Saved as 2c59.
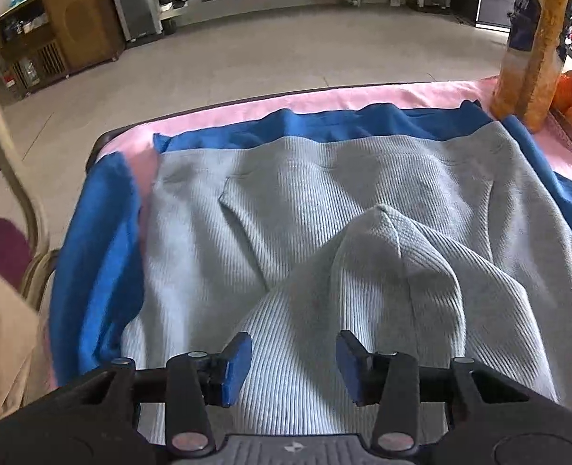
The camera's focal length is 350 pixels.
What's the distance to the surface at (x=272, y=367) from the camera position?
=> around 212 mm
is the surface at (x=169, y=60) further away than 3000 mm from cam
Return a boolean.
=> false
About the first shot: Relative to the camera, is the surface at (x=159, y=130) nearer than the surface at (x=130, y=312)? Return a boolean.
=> false
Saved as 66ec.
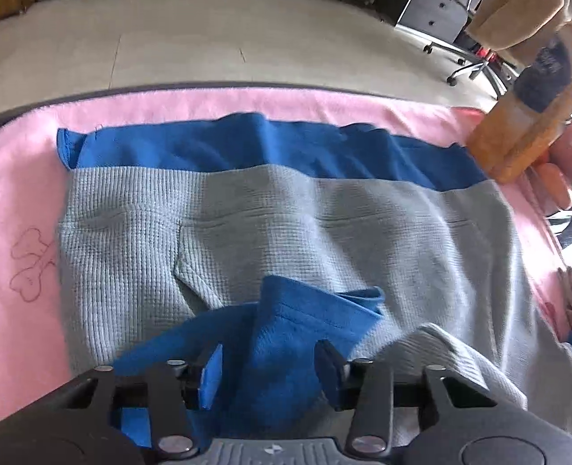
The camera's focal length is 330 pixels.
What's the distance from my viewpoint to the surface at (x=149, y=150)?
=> around 237 mm
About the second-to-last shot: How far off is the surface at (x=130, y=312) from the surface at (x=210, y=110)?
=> around 311 mm
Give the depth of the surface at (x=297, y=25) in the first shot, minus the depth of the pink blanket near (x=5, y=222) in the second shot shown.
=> 1511 mm
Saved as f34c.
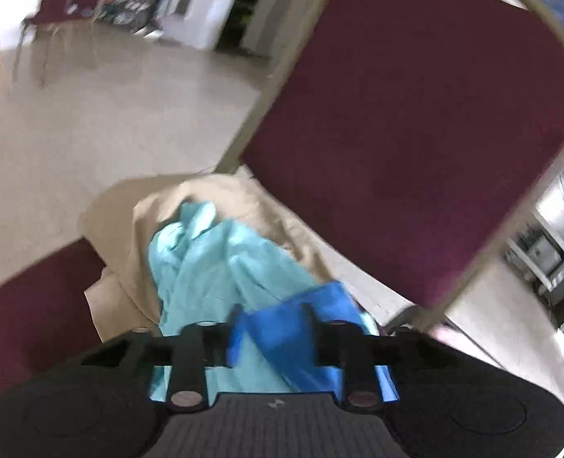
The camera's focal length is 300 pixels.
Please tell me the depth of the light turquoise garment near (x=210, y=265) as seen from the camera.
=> around 272 mm
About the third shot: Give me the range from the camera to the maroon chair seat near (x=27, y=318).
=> around 189 mm
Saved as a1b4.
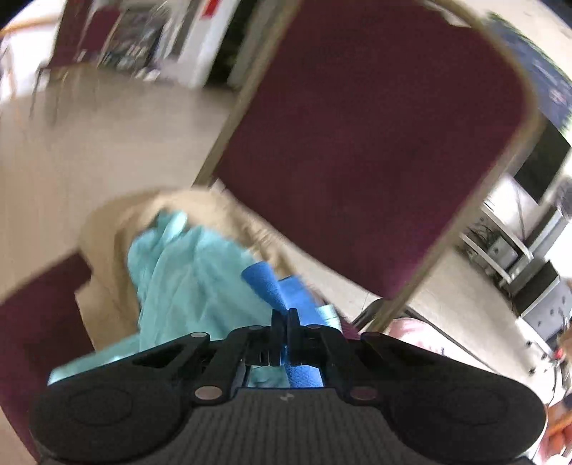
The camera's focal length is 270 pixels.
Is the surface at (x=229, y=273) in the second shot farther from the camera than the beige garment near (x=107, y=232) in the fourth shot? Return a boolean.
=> false
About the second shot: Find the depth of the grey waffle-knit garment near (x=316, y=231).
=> around 234 mm
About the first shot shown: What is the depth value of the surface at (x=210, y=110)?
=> around 462 mm
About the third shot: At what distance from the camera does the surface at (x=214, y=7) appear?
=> around 2329 mm
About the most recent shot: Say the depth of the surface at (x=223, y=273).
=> around 253 mm
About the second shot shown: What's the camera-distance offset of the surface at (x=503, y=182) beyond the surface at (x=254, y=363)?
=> around 233 mm
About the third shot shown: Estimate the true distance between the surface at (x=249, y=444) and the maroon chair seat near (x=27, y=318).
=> around 268 mm
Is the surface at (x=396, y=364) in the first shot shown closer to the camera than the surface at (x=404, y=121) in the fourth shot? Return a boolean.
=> true
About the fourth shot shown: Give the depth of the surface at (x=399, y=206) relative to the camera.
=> around 305 mm
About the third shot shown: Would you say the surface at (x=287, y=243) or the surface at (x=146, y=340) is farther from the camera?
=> the surface at (x=287, y=243)
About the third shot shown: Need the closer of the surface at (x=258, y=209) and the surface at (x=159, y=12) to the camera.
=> the surface at (x=258, y=209)
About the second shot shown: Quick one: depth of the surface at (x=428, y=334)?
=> around 164 mm
